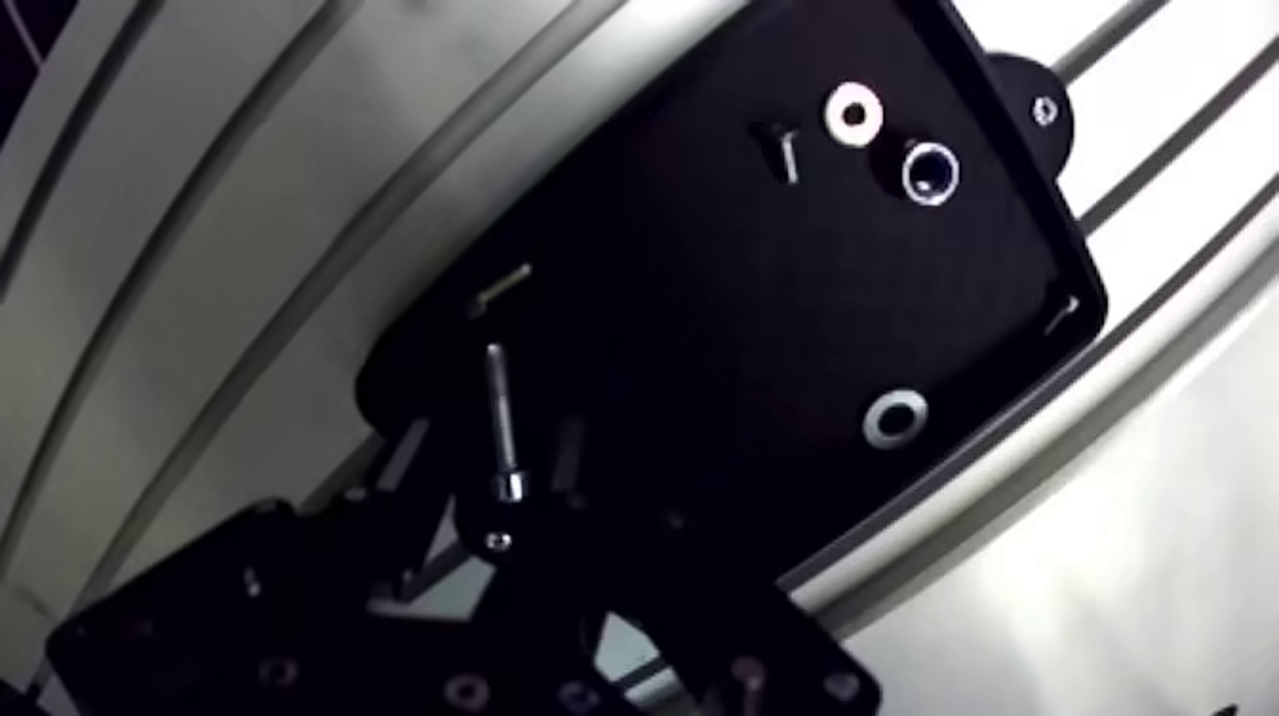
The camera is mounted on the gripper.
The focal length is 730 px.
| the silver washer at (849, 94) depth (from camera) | 18 cm |
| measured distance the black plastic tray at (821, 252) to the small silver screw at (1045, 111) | 8 cm |
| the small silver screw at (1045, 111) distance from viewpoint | 18 cm |
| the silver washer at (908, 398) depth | 23 cm |
